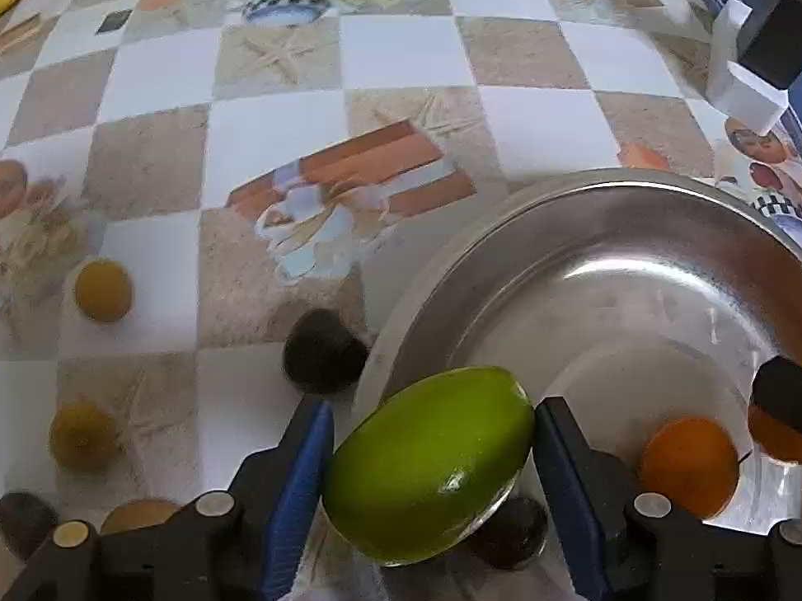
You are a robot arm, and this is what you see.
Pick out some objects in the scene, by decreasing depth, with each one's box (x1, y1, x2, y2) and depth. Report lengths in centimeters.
- orange fruit: [74, 258, 133, 323]; 16.3 cm
- orange fruit: [99, 498, 179, 536]; 14.9 cm
- orange fruit: [639, 417, 739, 519]; 14.2 cm
- orange fruit: [49, 399, 120, 473]; 13.8 cm

